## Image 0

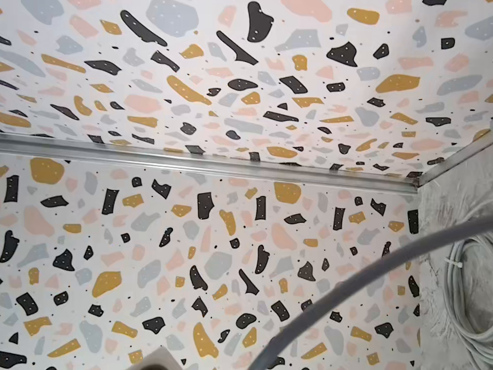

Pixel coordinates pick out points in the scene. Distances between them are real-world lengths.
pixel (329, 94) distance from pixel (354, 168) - 30.0 cm
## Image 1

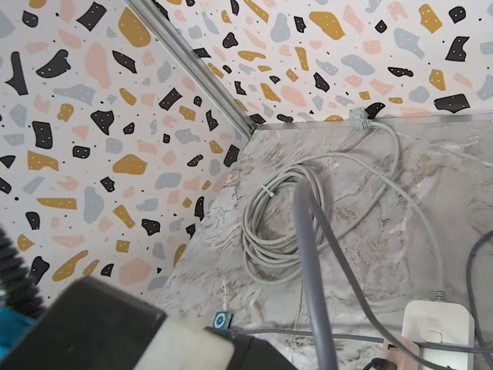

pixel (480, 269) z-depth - 34.8 cm
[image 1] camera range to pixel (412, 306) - 35.5 cm
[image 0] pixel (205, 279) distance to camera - 77.9 cm
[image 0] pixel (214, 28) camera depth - 41.6 cm
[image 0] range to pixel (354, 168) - 74.7 cm
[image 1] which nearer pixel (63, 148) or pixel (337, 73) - Pixel (337, 73)
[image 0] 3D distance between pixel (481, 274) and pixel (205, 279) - 55.6 cm
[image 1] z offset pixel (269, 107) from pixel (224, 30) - 12.1 cm
